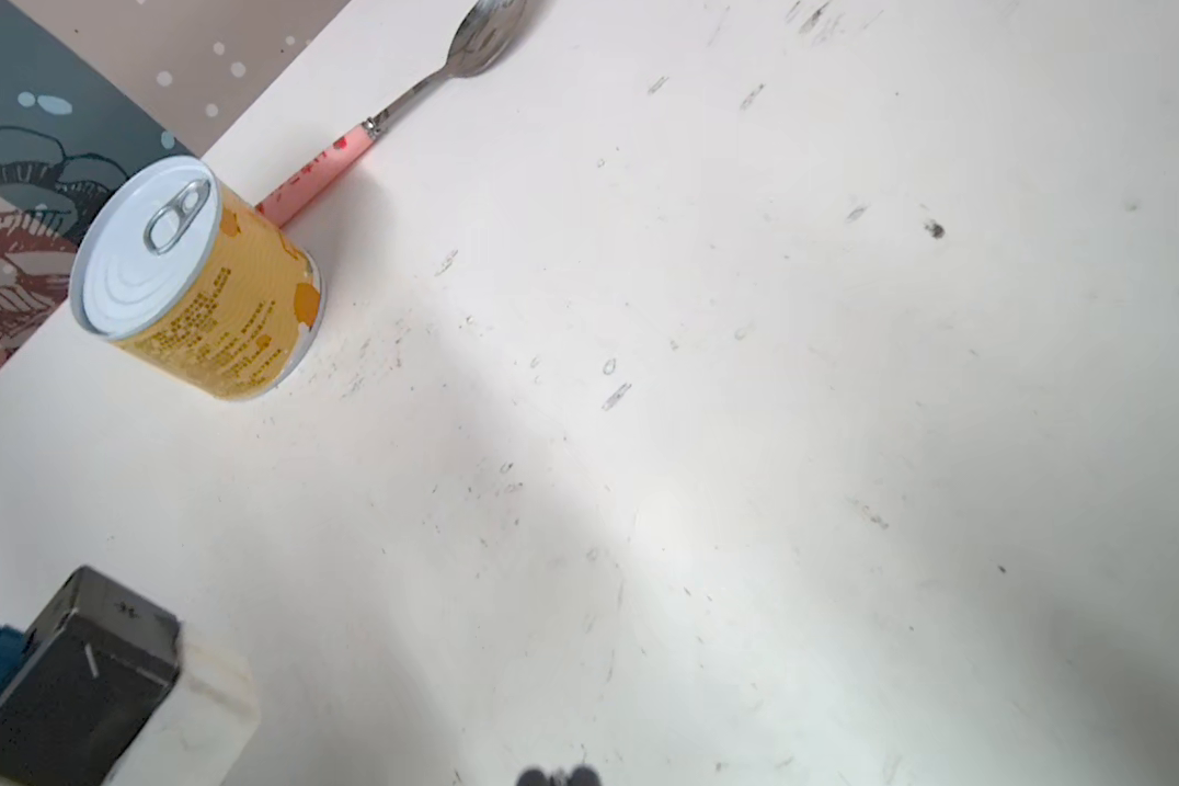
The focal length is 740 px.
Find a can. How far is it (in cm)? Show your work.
Position in the image: (194, 287)
Endpoints: (94, 220), (313, 333)
Size in the image = √((313 − 94)² + (333 − 220)²) = 246 px
Actual size ≈ 9.6 cm
Depth = focal length × actual size / size in the image = 740 × 9.6 / 246 = 28.9 cm
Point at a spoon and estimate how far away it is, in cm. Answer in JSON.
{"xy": [487, 31], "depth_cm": 33.5}
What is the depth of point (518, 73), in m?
0.329
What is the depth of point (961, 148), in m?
0.235
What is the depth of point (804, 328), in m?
0.234
